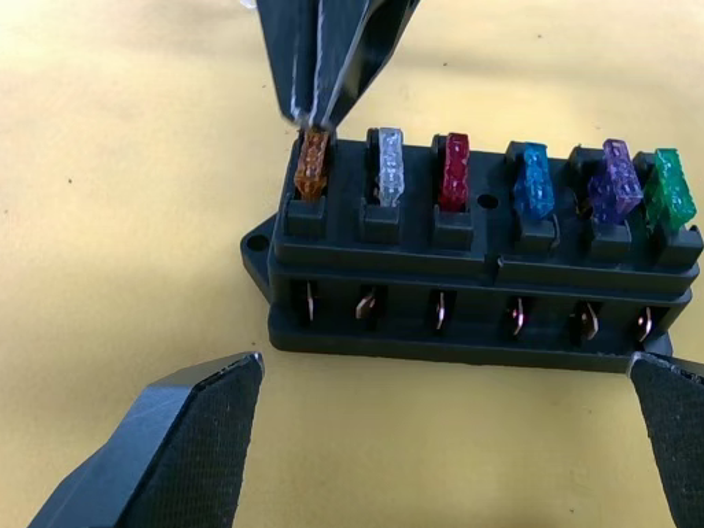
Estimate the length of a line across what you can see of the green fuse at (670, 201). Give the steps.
Physical size ≈ 2.0 cm
Opposite edges: (667, 148), (672, 233)
Size in pixels = √((672 − 667)² + (233 − 148)²) = 85 px
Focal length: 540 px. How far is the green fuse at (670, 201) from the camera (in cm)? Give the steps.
Depth = focal length × physical size / size in pixels = 540 × 2.0 / 85 = 12.7 cm
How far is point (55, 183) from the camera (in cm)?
15.3
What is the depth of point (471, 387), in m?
0.13
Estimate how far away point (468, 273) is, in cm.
12.2
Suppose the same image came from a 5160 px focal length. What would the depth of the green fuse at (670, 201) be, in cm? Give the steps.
Depth = focal length × physical size / size in pixels = 5160 × 2.0 / 85 = 121.4 cm
